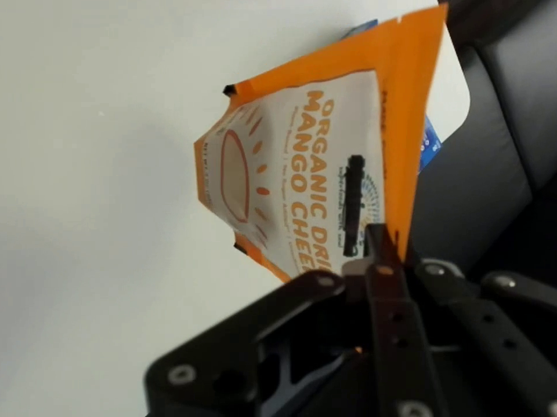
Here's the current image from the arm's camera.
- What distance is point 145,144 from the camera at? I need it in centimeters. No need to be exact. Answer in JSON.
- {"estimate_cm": 46}
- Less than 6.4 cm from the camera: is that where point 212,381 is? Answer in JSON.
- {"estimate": false}
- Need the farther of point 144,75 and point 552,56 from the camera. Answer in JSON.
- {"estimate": "point 552,56"}
